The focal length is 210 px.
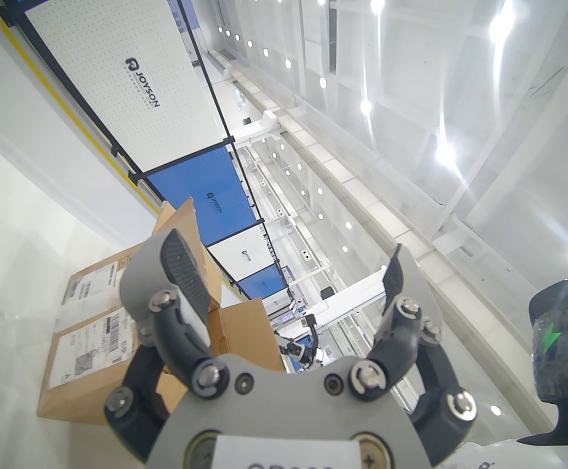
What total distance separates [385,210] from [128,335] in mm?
5931

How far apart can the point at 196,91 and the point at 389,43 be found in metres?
4.026

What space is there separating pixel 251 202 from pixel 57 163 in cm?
221.9

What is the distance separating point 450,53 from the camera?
3047 millimetres

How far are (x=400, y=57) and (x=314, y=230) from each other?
520.5 cm

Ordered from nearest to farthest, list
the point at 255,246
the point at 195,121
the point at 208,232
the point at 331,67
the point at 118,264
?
1. the point at 118,264
2. the point at 195,121
3. the point at 208,232
4. the point at 255,246
5. the point at 331,67

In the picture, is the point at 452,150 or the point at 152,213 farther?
the point at 452,150

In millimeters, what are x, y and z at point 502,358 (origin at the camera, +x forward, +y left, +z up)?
(3539, -3968, -2308)

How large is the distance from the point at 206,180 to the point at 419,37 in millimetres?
4266

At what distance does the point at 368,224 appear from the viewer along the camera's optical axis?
5.903 m

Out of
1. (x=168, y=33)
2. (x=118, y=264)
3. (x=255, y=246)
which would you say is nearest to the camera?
(x=118, y=264)

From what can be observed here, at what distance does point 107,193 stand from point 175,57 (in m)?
1.304

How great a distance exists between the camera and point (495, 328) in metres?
3.815

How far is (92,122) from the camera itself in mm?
1864

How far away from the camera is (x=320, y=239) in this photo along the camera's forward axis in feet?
24.793

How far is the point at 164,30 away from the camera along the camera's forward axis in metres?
1.559

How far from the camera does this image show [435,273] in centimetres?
448.9

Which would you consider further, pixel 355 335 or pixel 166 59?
pixel 355 335

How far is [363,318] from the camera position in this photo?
654.2 cm

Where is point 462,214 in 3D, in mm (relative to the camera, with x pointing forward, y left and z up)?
(4031, -3397, 398)

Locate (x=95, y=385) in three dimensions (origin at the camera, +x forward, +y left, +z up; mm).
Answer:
(210, 209, -163)

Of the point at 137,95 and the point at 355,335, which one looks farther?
the point at 355,335

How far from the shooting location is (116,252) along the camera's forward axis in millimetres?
523
